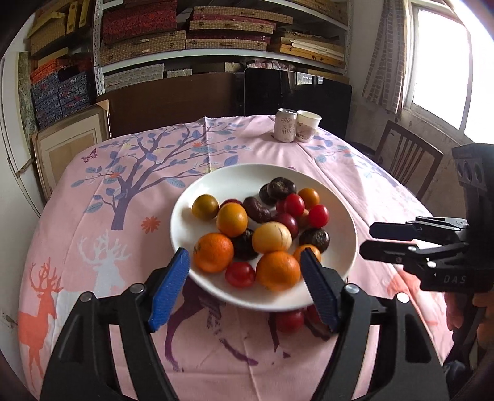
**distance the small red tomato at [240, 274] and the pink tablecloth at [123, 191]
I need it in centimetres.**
I get 28.5 cm.

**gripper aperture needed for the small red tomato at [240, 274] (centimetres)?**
Close to 3.1 cm.

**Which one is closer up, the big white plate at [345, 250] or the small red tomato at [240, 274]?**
The small red tomato is in front.

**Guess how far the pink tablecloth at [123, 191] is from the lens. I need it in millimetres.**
Estimated at 319 mm.

